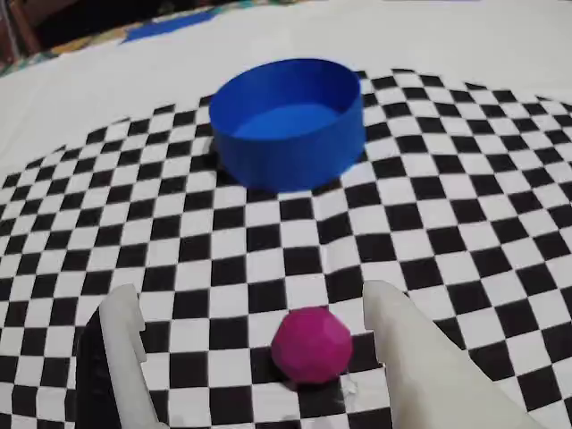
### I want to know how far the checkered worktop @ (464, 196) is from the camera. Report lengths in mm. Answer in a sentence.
The checkered worktop @ (464, 196) has a depth from the camera of 286 mm.

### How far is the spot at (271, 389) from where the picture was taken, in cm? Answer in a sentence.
The estimated depth of the spot at (271, 389) from the camera is 20.5 cm.

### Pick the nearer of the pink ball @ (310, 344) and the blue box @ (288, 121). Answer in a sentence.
Between the pink ball @ (310, 344) and the blue box @ (288, 121), the lens is nearest to the pink ball.

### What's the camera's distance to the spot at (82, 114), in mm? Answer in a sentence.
The distance between the lens and the spot at (82, 114) is 401 mm.

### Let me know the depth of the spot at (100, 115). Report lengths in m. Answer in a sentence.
The depth of the spot at (100, 115) is 0.395 m.

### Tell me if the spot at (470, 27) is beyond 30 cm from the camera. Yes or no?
Yes

